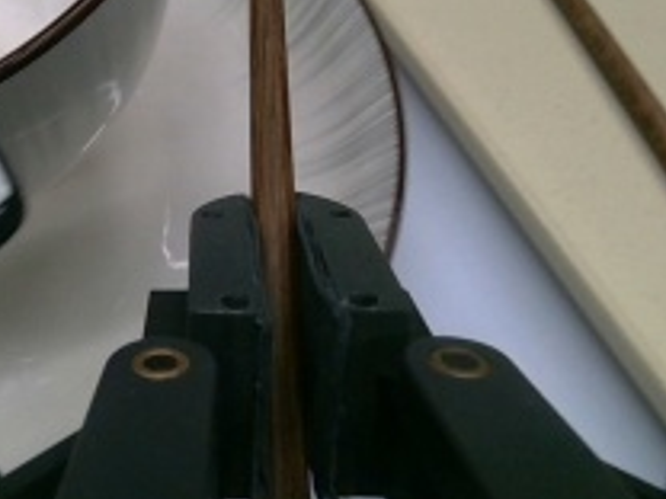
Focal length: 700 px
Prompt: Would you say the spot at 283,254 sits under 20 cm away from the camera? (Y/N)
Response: Y.

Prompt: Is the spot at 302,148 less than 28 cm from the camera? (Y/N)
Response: Y.

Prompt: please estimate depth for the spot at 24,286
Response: About 13.7 cm.

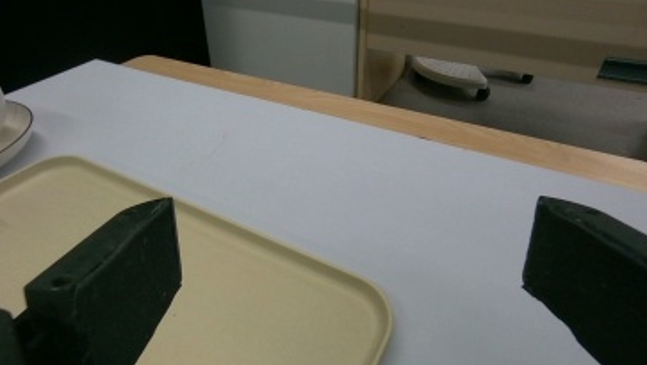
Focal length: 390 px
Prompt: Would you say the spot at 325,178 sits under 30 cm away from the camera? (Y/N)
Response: N.

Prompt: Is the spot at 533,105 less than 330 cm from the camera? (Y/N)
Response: Y.

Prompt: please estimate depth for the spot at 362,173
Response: About 37.7 cm.

